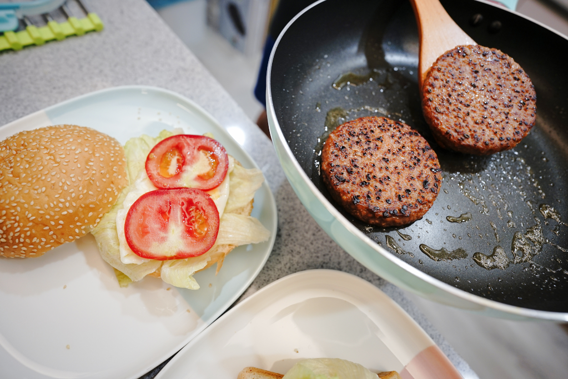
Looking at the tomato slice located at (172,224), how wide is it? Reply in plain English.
I'd put it at 69 mm.
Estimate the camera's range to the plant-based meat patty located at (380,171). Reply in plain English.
Its depth is about 284 mm.
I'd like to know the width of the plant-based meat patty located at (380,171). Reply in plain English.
Approximately 93 mm.
